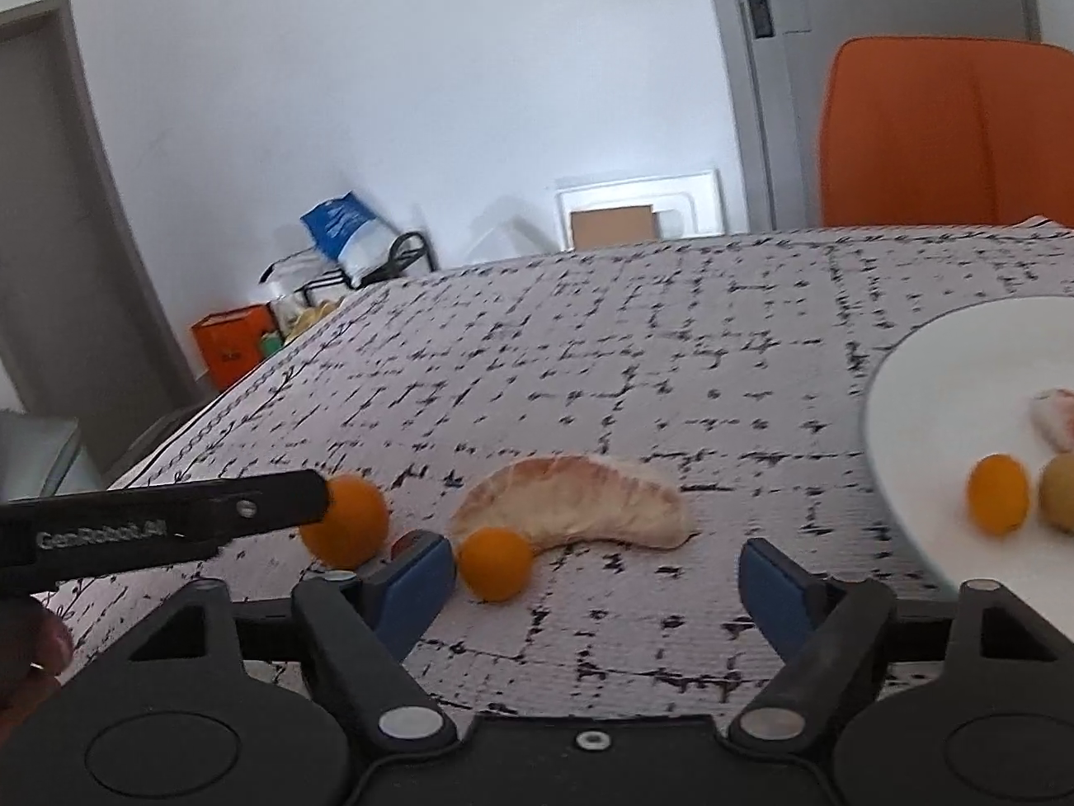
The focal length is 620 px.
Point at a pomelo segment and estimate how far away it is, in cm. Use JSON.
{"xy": [577, 502], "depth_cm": 21.7}
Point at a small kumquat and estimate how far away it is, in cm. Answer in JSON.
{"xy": [496, 564], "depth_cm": 19.3}
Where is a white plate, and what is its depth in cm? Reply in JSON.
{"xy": [939, 383], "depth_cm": 20.6}
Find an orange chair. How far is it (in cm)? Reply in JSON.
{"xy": [989, 135], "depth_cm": 57.2}
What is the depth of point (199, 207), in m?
2.004
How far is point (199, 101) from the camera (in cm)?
175.0
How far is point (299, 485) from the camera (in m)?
0.172
